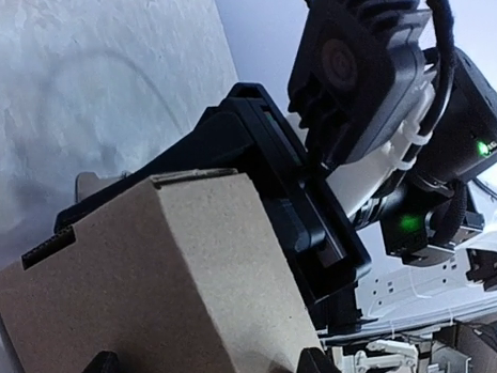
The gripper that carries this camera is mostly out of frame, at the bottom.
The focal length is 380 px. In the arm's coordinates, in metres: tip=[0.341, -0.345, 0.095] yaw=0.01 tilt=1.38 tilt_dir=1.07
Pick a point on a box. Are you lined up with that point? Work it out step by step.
Box: pixel (173, 278)
Spot straight below the gripper: (209, 366)
Error right in the image ~ -0.025 m
Error up in the image ~ 0.019 m
Image right, in the arm's axes = (cos(yaw), sin(yaw)) = (cos(0.01), sin(0.01)) = (1.000, 0.010)
Image up, in the arm's axes = (-sin(yaw), cos(yaw)) = (-0.010, 1.000)
Move = error right * image right + error up * image up = -0.025 * (1.000, 0.010) + 0.019 * (-0.010, 1.000) = (-0.025, 0.019) m
Target = tip + move = (0.341, -0.345) + (-0.025, 0.019) = (0.316, -0.326) m
Length of the move = sqrt((-0.025)**2 + 0.019**2) = 0.031 m
Lined up (within 0.02 m)? 0.031 >= 0.02, so no
